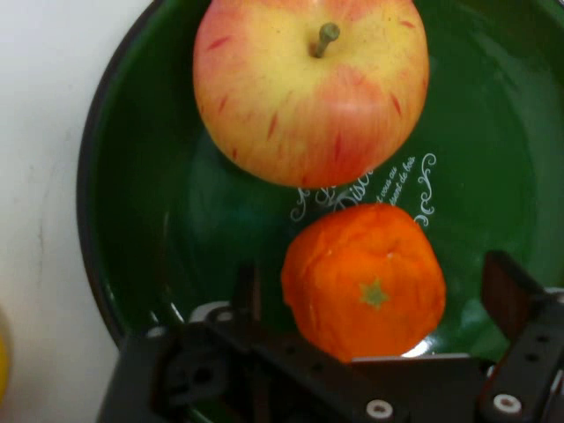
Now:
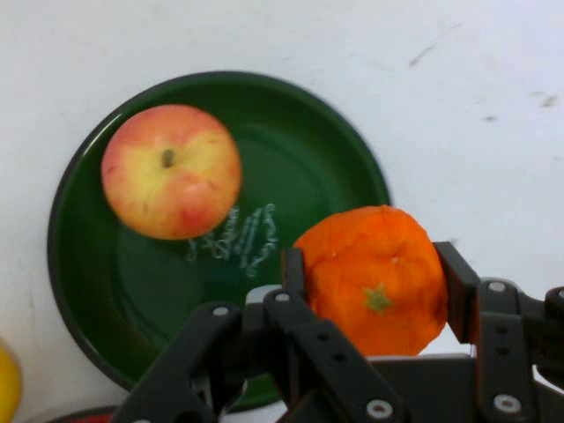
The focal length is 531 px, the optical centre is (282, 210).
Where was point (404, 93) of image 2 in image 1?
out of view
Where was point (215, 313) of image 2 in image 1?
on the gripper
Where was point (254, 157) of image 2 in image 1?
hidden
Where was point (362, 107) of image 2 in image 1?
out of view
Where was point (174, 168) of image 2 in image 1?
[332, 61]
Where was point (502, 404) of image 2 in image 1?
on the gripper
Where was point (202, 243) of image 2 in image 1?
[319, 197]
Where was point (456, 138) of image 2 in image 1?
out of view
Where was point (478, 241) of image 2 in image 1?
out of view
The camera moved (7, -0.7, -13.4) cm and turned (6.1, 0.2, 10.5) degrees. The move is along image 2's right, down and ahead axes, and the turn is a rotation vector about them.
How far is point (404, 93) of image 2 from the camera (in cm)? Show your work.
Match in image 1: out of view, so can't triangulate
Estimated depth: about 39.7 cm
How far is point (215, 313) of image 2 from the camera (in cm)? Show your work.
Match in image 1: it moves with the camera, so can't triangulate
Estimated depth: about 14.1 cm
